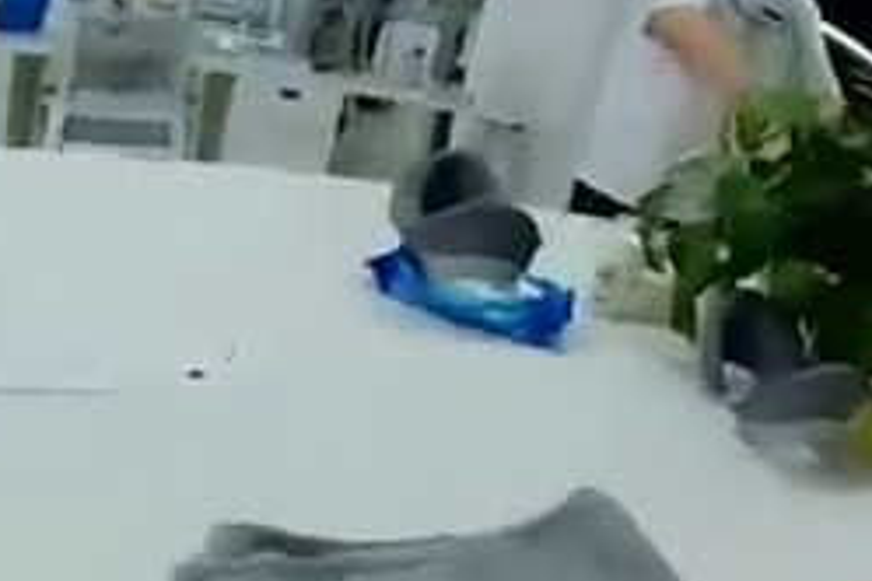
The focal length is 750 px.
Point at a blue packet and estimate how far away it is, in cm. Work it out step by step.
Location: (530, 313)
Opposite edges: (373, 278), (572, 318)
Size in pixels = sqrt((572 - 373)^2 + (318 - 278)^2) = 203 px
Actual size ≈ 17.1 cm
Distance from the camera = focal length * actual size / size in pixels = 750 * 17.1 / 203 = 63.2 cm
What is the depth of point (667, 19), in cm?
135.3
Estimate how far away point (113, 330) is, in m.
0.43
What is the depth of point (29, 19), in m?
2.51
